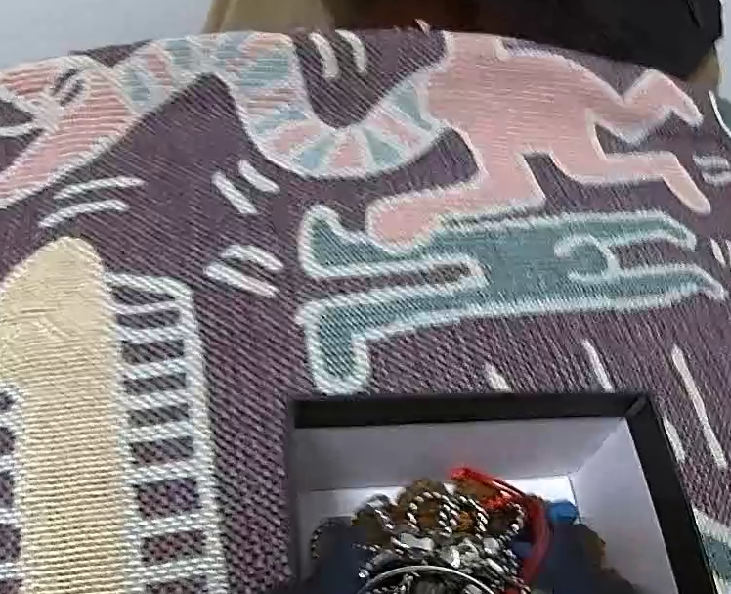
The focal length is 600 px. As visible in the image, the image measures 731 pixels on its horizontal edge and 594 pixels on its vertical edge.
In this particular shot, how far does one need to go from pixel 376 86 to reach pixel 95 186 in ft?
0.524

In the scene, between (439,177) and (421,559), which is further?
(439,177)

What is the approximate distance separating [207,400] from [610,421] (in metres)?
0.132

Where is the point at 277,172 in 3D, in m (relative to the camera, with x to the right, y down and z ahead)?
(-0.043, -0.060, 0.285)

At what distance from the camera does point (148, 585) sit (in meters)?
0.158

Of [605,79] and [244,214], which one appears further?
[605,79]

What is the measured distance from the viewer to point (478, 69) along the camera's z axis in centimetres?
33.2

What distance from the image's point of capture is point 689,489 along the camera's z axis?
20.3 cm

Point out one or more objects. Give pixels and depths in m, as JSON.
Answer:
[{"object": "box", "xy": [660, 480], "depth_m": 0.147}]

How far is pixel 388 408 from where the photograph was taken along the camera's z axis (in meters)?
0.152

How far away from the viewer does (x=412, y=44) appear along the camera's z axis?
0.326m

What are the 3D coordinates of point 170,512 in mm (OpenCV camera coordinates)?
(-63, 65, 175)

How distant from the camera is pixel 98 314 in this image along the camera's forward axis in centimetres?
21.9

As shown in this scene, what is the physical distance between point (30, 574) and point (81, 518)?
26 millimetres

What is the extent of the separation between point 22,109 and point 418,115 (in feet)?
0.721

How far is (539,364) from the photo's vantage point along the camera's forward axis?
0.233 metres

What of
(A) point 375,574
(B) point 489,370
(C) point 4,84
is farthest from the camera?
(C) point 4,84

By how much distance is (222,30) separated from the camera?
48.8cm
